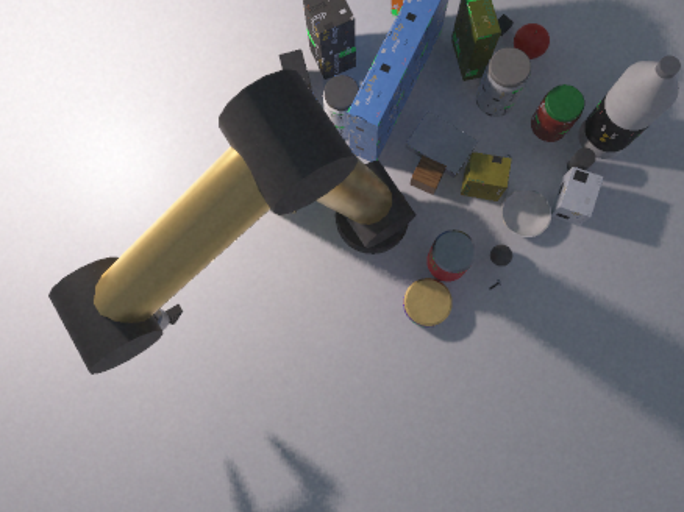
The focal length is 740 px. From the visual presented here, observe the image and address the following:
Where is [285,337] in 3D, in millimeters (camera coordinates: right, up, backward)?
(-104, -148, -1348)

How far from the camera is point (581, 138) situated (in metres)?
1.384

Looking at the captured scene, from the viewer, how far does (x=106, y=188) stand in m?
1.407

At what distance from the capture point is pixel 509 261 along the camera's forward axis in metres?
1.334

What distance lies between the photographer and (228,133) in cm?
75.0

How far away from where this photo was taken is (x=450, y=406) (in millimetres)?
1320

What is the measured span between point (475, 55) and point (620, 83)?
26.0 cm

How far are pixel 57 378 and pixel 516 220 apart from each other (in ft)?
2.912

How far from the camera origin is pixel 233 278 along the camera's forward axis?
1.369m

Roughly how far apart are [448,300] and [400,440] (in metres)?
0.259

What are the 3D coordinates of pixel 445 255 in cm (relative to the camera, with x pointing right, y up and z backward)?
(17.4, 0.2, -125.6)

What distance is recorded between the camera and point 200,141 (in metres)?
1.419

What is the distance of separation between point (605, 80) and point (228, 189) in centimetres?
93.6

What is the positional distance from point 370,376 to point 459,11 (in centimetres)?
67.2

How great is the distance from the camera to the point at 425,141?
138.1cm

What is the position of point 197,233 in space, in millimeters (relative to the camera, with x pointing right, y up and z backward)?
(-157, 25, -801)

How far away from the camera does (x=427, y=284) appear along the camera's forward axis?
1323 millimetres
